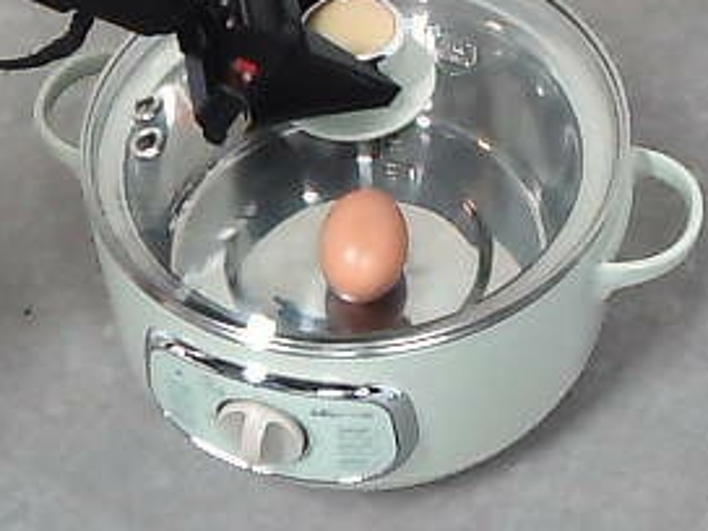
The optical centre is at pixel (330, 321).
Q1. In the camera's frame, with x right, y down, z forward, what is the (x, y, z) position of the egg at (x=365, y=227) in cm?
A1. [1.6, -4.4, 54.5]

